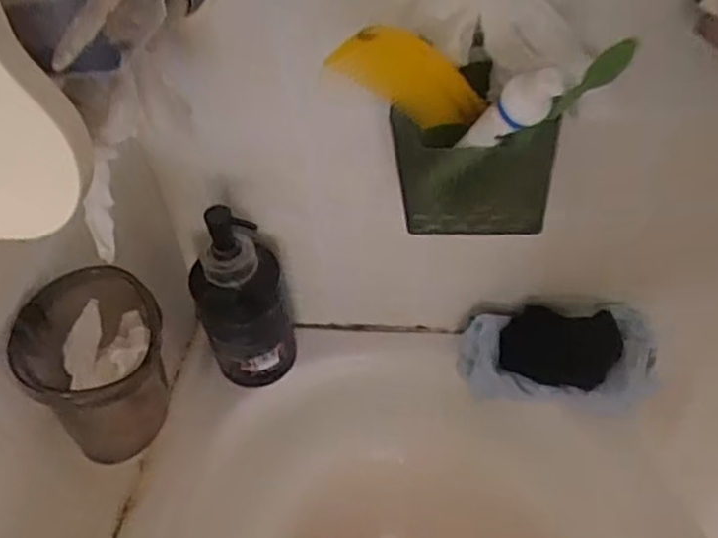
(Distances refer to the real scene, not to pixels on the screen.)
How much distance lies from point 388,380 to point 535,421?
14.6 cm

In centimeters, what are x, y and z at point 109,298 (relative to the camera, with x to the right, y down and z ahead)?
(-16.1, 1.9, 45.1)

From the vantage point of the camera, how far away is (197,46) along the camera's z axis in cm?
51.8

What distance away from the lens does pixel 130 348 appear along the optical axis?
0.427 m

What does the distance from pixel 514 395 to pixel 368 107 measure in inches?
11.60

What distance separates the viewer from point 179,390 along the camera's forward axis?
652 millimetres

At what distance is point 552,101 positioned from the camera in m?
0.406

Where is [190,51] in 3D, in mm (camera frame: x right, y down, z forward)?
(-124, -161, 517)

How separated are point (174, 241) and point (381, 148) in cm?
23.4

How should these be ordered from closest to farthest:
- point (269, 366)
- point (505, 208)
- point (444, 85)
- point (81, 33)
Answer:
point (81, 33) < point (444, 85) < point (505, 208) < point (269, 366)

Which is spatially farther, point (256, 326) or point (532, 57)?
point (256, 326)

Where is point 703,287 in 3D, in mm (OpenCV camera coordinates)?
(373, 20, 764)

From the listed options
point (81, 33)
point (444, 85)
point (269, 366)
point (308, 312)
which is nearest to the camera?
point (81, 33)

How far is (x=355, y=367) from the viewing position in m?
0.693

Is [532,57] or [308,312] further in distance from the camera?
[308,312]

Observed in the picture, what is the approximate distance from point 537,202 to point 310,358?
294 mm

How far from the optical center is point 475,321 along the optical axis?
25.76 inches

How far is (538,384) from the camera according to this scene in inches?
24.02

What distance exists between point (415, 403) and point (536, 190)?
0.919ft

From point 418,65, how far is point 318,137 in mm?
151

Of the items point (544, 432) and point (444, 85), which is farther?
point (544, 432)

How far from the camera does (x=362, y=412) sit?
0.681 meters

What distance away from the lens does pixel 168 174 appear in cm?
61.6
